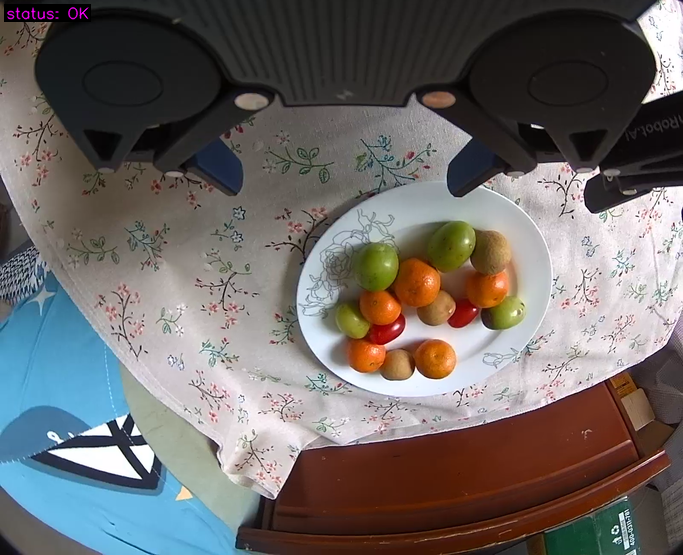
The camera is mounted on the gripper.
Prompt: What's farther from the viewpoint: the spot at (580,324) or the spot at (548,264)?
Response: the spot at (580,324)

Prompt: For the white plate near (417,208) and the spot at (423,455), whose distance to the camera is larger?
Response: the spot at (423,455)

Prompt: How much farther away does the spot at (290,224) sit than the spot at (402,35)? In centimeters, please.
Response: 17.4 cm

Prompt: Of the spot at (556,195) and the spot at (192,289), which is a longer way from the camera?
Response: the spot at (192,289)

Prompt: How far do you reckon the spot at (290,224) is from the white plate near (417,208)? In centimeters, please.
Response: 8.5 cm

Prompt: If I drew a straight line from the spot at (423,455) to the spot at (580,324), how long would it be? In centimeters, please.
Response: 22.3 cm

